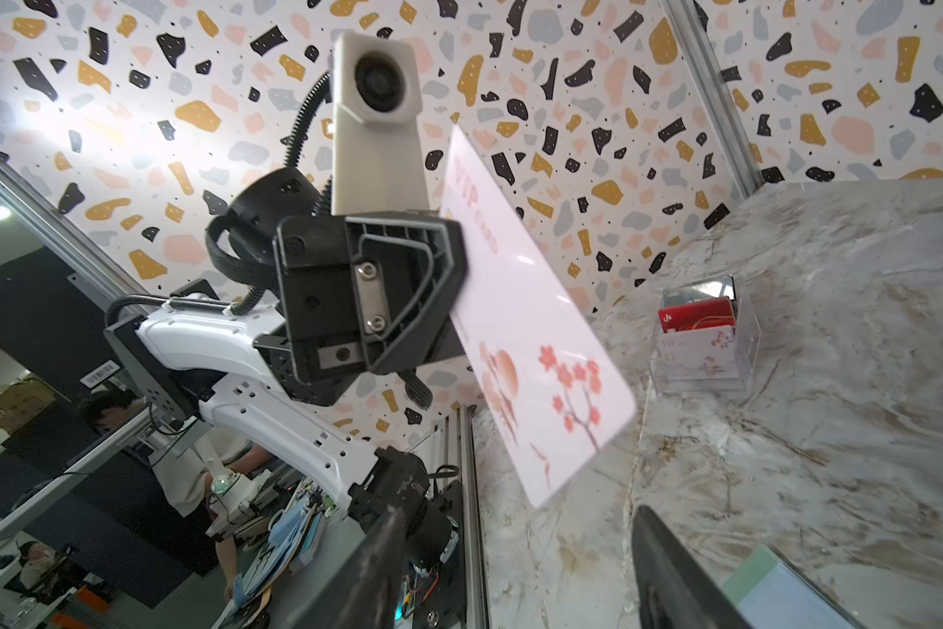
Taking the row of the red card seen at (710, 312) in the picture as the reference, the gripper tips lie below it.
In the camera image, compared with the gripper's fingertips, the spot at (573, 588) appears lower.
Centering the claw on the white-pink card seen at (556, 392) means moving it 1 cm right and 3 cm up.
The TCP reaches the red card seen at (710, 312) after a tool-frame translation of 23 cm right, 10 cm down and 32 cm forward.
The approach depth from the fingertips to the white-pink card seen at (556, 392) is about 1 cm.
